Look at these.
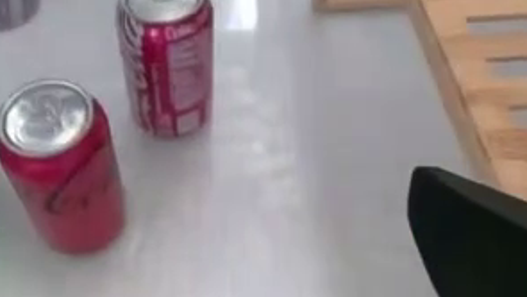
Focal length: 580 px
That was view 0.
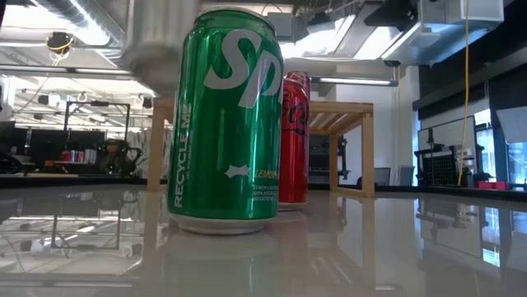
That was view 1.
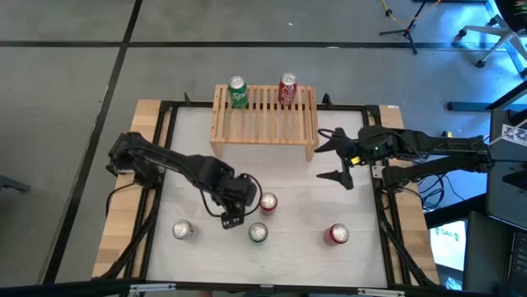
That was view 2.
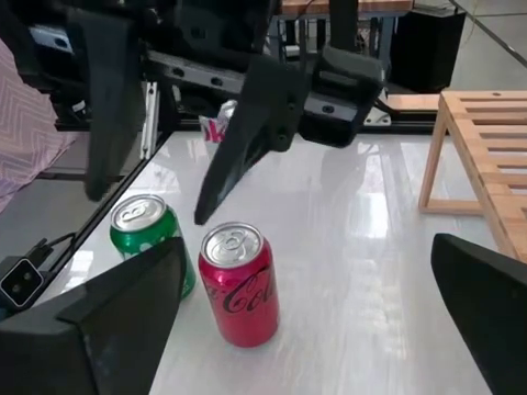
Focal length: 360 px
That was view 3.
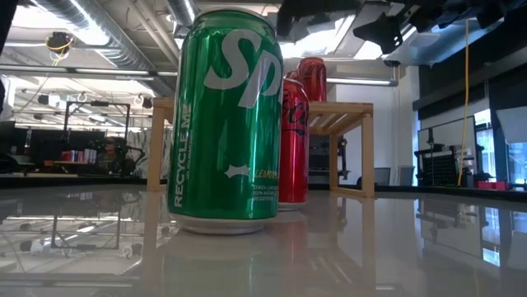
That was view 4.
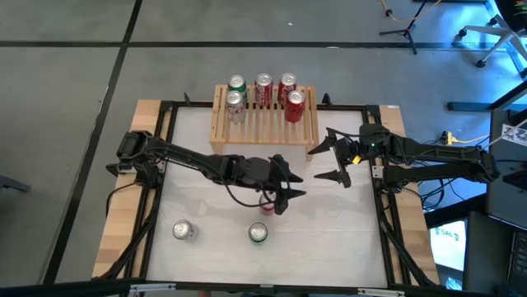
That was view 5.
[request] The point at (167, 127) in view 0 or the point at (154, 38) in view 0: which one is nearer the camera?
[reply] The point at (154, 38) in view 0, I think.
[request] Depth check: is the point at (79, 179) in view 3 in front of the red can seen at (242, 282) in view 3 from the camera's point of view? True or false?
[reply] false
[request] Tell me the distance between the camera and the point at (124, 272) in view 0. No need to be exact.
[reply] The camera is 39 cm from the point at (124, 272) in view 0.
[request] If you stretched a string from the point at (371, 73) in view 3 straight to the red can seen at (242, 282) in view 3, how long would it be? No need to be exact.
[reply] Roughly 20 cm.
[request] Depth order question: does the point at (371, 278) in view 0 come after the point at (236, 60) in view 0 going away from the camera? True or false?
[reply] false
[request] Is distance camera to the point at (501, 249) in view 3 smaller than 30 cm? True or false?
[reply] true
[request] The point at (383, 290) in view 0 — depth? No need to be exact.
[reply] Looks like 40 cm.
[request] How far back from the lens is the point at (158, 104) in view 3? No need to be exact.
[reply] It's roughly 72 cm from the lens.
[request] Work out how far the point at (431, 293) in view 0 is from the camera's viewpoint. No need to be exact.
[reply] Around 40 cm.
